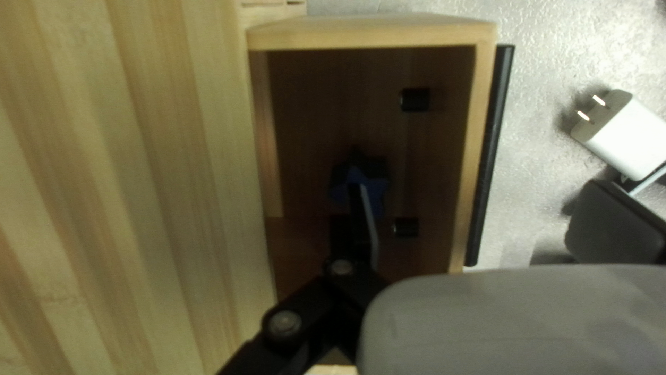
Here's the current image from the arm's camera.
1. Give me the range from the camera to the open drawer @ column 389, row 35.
I'd say 11.0 cm.
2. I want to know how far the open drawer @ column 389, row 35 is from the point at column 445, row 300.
Best guess: 7.6 cm.
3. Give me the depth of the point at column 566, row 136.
Maybe 27.6 cm.
